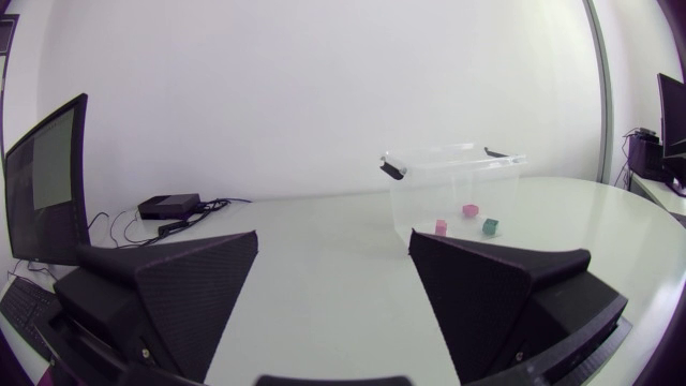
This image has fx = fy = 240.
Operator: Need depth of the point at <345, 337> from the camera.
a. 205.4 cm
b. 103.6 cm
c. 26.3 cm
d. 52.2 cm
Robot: c
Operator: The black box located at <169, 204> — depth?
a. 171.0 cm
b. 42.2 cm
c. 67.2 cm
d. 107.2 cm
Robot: c
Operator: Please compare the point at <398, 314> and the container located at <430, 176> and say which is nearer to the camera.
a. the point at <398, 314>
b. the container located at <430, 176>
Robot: a
